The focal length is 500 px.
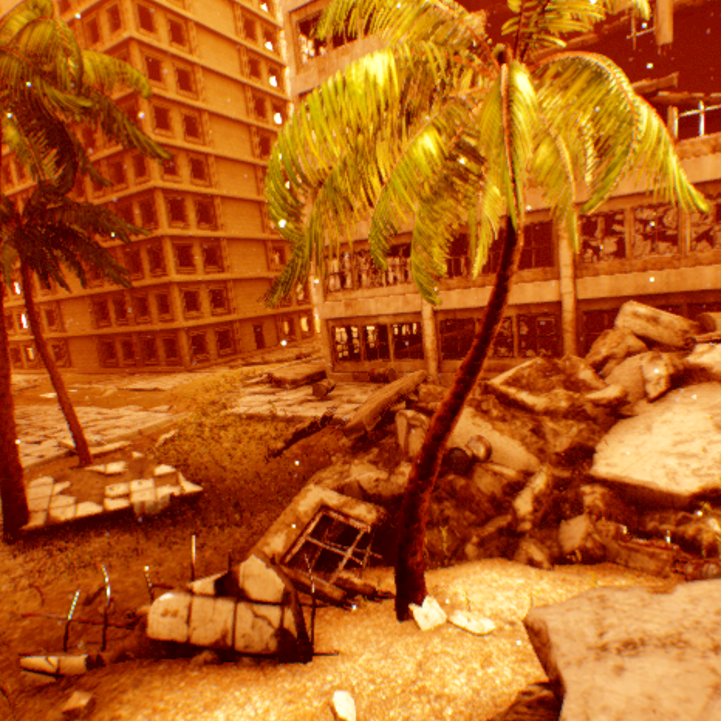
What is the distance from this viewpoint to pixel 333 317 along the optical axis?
831 inches

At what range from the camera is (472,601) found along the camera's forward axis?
6546 mm

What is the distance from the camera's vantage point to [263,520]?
10981 millimetres

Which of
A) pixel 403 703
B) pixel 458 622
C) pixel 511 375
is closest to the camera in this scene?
pixel 403 703

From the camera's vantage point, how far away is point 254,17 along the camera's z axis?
41282 mm

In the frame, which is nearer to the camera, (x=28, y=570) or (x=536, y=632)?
(x=536, y=632)

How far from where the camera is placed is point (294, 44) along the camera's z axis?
19.9 meters

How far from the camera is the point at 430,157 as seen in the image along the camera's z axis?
19.3 ft

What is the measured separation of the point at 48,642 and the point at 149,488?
5.25 metres

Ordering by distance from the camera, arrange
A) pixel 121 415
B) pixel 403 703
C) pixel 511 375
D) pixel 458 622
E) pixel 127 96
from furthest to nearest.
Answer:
pixel 127 96
pixel 121 415
pixel 511 375
pixel 458 622
pixel 403 703

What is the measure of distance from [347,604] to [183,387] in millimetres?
22835

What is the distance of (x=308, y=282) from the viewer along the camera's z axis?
46.5m

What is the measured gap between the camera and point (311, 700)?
15.9ft

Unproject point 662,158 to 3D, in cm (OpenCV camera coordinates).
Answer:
(371, -247, 603)

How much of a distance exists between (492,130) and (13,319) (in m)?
53.3

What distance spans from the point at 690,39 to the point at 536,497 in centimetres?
2097

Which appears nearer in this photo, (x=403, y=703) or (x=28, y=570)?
(x=403, y=703)

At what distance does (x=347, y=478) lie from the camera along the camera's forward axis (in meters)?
10.9

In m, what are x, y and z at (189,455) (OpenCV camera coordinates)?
(-4.84, 2.72, 14.11)

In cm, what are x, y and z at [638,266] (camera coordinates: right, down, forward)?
(848, -284, 1498)

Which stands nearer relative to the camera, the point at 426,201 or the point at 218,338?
the point at 426,201

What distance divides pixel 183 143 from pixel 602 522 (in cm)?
3575

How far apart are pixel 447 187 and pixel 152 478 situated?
33.1ft
